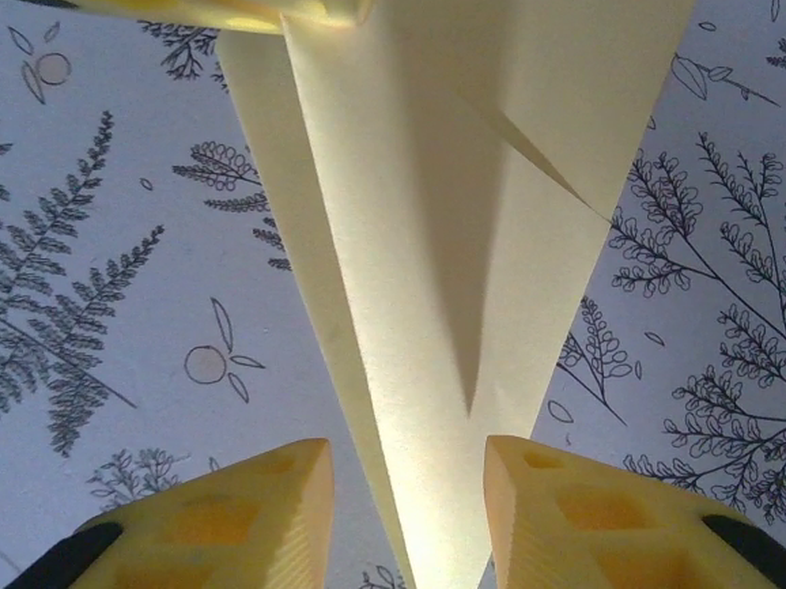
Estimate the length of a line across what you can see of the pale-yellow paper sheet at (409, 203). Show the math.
Physical span ~ 8.1 cm
Endpoints: (251, 145), (591, 271)
Span in pixels = sqrt((591 - 251)**2 + (271 - 145)**2) = 363 px
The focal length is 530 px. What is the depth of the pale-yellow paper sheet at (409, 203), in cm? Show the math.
Depth = focal length * physical span / span in pixels = 530 * 8.1 / 363 = 11.8 cm
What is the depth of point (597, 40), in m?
0.12
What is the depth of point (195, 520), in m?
0.07
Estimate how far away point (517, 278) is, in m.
0.12
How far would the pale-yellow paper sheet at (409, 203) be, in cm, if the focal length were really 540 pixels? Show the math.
Depth = focal length * physical span / span in pixels = 540 * 8.1 / 363 = 12.0 cm
